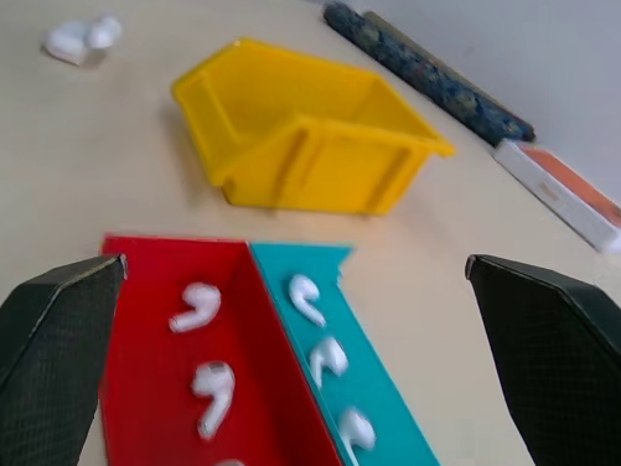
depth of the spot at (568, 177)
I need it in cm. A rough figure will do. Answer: ~67 cm
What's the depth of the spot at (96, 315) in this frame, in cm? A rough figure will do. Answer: ~8 cm
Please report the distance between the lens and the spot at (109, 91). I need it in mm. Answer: ~385 mm
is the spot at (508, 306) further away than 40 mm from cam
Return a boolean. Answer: True
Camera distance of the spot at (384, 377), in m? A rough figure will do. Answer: ~0.27 m
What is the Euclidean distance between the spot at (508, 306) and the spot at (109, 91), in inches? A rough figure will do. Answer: ~15 in
